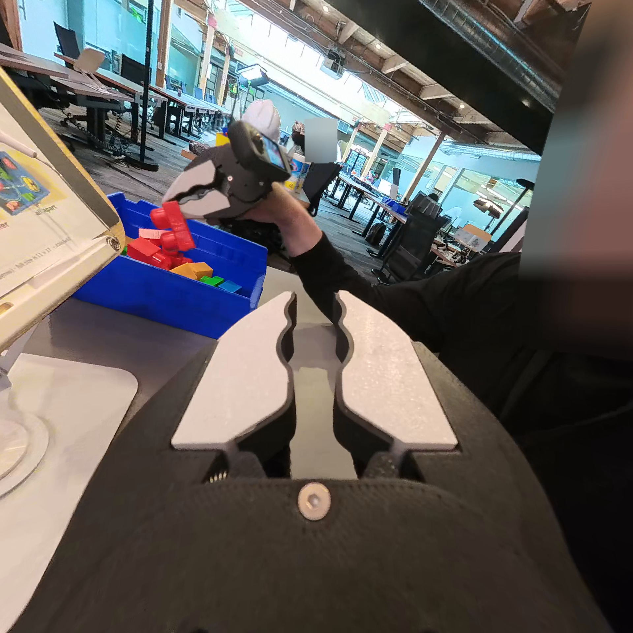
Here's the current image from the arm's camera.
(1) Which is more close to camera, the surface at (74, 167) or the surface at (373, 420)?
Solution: the surface at (373, 420)
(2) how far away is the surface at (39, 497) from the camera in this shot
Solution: about 0.7 feet
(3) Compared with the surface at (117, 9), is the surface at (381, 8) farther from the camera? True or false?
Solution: false
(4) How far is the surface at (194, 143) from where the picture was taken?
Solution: about 4.7 feet
